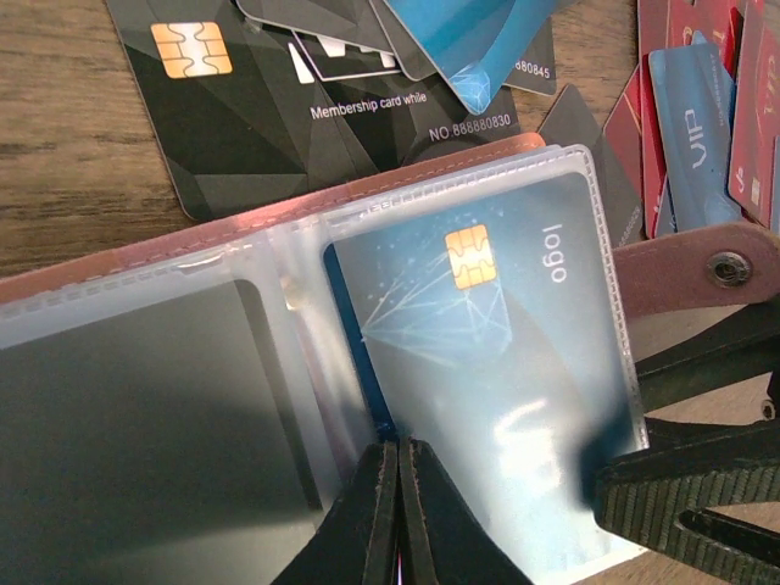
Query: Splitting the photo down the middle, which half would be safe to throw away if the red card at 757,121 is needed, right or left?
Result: Left
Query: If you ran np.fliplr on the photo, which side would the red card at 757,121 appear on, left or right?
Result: Left
